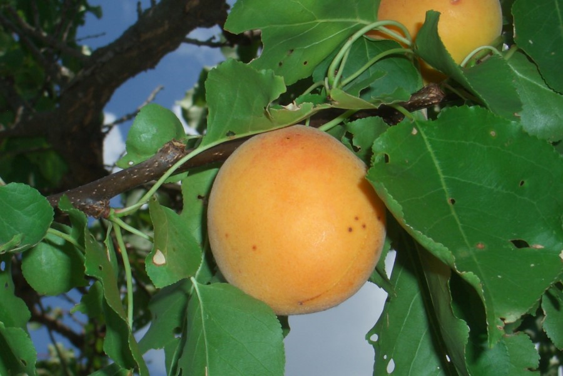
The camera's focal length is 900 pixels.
Judging from the image, the apricot stem seen at x=127, y=272 is about 3 cm long.
For the ripe orange apricot seen at x=296, y=221, the width is 5 cm.
Between the background leaf seen at x=171, y=247 and the ripe orange apricot seen at x=296, y=221, the distance is 4 cm.
